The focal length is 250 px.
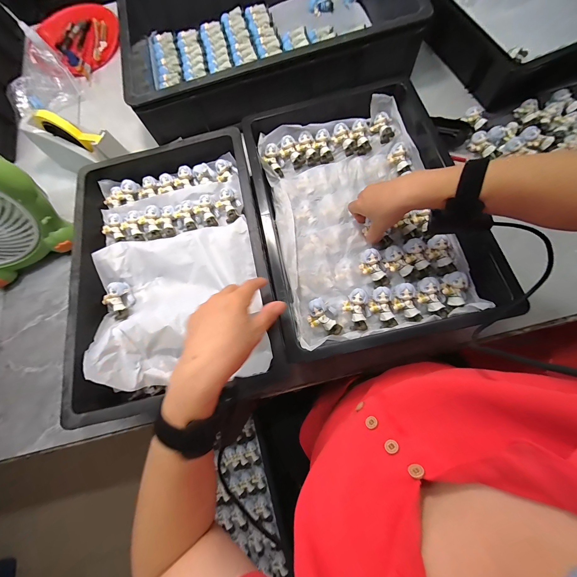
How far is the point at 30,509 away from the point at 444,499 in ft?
7.711

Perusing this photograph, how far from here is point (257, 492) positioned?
2.382 feet

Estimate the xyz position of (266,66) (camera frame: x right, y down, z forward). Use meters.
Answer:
(-0.042, -0.420, 0.475)

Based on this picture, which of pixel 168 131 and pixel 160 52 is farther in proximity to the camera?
pixel 160 52

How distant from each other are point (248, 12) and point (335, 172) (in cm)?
50.7

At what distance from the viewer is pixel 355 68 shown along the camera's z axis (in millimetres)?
506

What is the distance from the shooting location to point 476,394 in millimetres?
190

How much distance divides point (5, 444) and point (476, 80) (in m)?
1.092

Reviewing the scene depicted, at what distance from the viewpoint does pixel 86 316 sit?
0.390 meters

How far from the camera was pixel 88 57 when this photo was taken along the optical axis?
0.651 metres

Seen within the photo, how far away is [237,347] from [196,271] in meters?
0.218

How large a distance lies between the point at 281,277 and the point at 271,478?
61.0 centimetres

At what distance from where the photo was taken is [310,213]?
460mm

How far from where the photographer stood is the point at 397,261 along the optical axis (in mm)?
398

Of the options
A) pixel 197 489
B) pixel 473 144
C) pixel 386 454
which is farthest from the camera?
pixel 473 144

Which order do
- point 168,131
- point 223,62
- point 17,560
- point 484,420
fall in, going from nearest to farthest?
1. point 484,420
2. point 168,131
3. point 223,62
4. point 17,560

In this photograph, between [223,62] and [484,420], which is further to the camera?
[223,62]

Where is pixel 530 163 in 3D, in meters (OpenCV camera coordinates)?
(0.241, -0.125, 0.251)

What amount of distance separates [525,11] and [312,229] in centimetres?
68.7

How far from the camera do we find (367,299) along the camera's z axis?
0.382 metres

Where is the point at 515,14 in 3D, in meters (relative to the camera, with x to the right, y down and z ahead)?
(0.499, -0.600, 0.553)

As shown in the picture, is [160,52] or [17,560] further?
[17,560]

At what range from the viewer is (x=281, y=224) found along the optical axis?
0.447m
